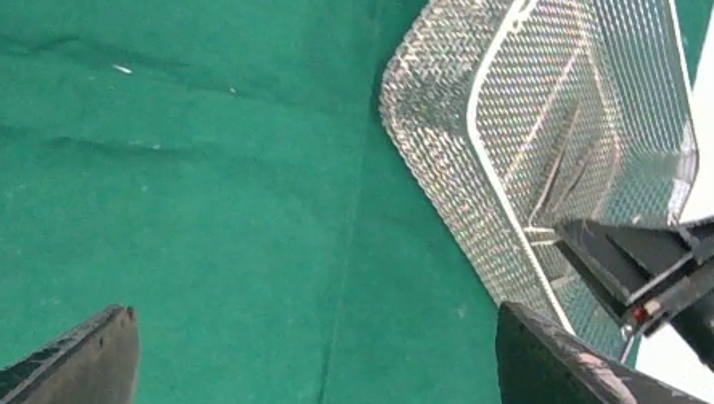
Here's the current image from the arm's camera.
distance camera the point at (388, 234)
Measure in cm. Roughly is fine.
Answer: 42
Between the point at (611, 61) and the point at (701, 92), which is nearer the lens?
Answer: point at (611, 61)
I'd like the distance from the camera to the point at (171, 267). Measure in cm. Roughly is fine.
Answer: 31
Estimate the distance between the camera and the point at (590, 97). Measure in cm. Roughly is fine.
Answer: 60
At what distance from the camera does the point at (153, 148) appear, in cm? Roughly is fine.
Answer: 29
Distance of the point at (155, 261) from the lens, in cm? Roughly is fine.
Answer: 30
Could you work out the distance between the point at (611, 61) and the point at (701, 92), in cm? Roughly is fine.
Answer: 32
What is the true 3D distance from the point at (388, 234) to the point at (590, 97), in cm? Roughly is fine.
Answer: 27
